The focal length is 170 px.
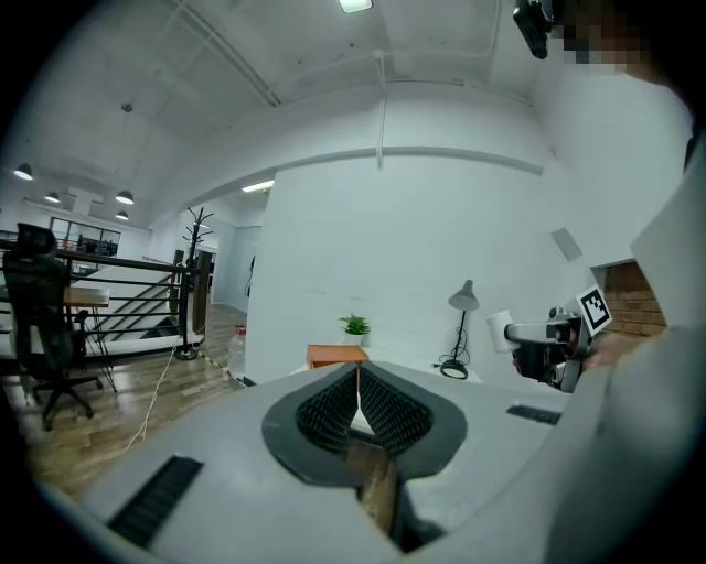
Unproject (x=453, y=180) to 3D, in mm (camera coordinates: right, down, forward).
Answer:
(671, -681, 931)

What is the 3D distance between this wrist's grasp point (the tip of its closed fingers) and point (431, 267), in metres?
0.960

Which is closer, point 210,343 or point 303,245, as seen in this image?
point 303,245

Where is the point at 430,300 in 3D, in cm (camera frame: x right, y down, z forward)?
(45.0, 11.9, 93.3)

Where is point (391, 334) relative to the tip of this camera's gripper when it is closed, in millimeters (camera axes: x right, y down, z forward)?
(216, 282, 877)

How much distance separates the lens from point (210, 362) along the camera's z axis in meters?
1.500

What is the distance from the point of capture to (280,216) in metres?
1.329

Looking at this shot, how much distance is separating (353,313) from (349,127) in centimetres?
156.4

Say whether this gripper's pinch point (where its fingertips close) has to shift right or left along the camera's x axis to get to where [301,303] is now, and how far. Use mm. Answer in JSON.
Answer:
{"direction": "left", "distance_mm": 401}

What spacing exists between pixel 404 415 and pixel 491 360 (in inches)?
45.98

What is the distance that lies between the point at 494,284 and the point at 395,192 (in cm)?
87.0

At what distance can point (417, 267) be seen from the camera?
3.186 feet

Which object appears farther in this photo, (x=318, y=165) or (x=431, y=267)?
(x=318, y=165)

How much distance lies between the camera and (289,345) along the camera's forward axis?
1205 mm

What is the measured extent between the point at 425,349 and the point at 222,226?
5.724 metres

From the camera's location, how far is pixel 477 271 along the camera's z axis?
862 millimetres

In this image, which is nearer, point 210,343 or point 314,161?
point 314,161

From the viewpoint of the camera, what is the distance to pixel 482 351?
0.811m

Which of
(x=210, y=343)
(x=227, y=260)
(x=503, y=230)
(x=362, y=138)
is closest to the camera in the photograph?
(x=503, y=230)

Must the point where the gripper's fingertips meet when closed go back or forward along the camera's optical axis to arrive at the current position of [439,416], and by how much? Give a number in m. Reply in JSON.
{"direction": "back", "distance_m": 0.067}

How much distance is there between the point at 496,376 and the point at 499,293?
1.712 feet

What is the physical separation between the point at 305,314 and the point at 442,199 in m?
1.238

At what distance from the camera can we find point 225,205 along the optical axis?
376.7 centimetres

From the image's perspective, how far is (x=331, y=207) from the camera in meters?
1.181

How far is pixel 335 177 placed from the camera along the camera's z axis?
119.6 cm

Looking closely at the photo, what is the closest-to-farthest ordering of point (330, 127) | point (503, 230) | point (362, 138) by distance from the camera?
point (503, 230)
point (362, 138)
point (330, 127)

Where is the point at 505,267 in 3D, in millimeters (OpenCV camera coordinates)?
(917, -80, 807)
